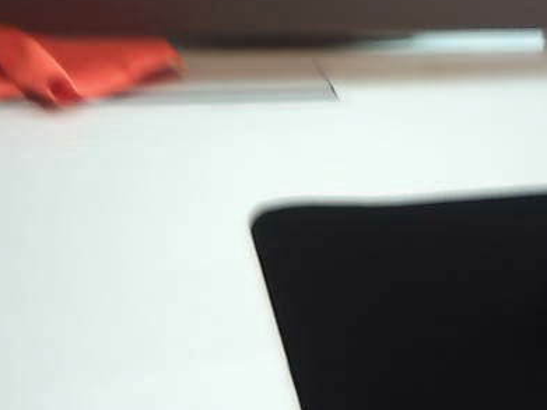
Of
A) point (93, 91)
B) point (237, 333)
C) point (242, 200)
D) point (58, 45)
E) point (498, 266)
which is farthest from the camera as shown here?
point (58, 45)

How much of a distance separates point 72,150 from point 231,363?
0.866 feet

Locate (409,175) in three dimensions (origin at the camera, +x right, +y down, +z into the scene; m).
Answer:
(0.104, -0.023, 0.478)

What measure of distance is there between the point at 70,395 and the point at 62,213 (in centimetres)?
16.2

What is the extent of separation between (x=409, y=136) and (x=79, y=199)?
27.2 cm

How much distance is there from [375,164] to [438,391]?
239 mm

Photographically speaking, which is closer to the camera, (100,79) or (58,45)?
(100,79)

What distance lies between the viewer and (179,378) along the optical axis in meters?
0.299

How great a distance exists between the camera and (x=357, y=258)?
1.244 ft

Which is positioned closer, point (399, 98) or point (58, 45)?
point (399, 98)

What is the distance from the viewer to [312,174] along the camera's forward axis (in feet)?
1.569

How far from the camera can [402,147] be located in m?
0.521

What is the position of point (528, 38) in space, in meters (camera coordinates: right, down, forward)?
(0.335, -0.220, 0.819)

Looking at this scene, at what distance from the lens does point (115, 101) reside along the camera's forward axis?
590 mm

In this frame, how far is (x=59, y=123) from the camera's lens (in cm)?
54.5

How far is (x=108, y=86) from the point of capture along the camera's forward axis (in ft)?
1.953

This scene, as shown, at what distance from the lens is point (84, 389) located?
0.962 feet

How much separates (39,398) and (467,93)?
1.636 ft

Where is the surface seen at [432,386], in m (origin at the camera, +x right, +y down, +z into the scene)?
(0.074, 0.085, 0.289)

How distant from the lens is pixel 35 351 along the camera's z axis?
0.314m

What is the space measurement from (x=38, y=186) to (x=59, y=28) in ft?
0.935

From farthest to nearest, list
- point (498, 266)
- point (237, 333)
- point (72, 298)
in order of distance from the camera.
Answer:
point (498, 266)
point (72, 298)
point (237, 333)

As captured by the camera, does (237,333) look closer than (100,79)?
Yes
